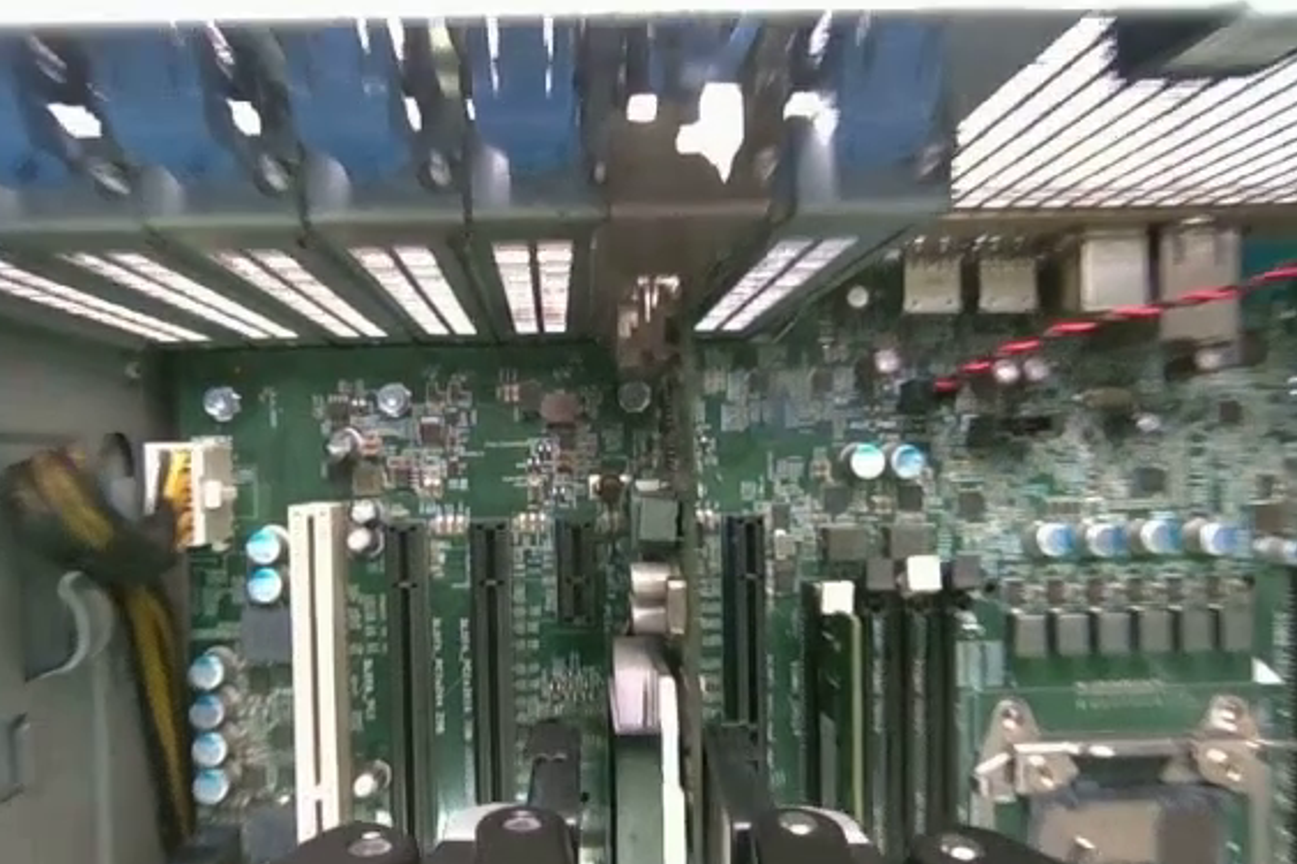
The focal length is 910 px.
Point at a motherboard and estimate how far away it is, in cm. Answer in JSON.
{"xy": [934, 561], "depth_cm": 20.5}
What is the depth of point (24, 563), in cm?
16.6
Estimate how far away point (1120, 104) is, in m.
0.128
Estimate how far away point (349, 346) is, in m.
0.221
